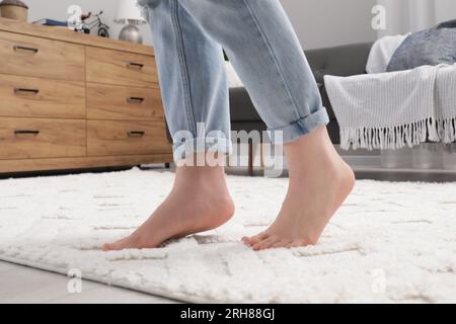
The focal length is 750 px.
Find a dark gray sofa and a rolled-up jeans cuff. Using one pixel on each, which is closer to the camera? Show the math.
Dark gray sofa: at (319, 68), depth ≈ 365.6 cm
Rolled-up jeans cuff: at (299, 128), depth ≈ 120.9 cm
Comparison: 120.9 < 365.6
Closer: rolled-up jeans cuff
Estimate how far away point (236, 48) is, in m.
1.186
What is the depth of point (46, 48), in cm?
337.4
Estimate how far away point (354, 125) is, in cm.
274.7
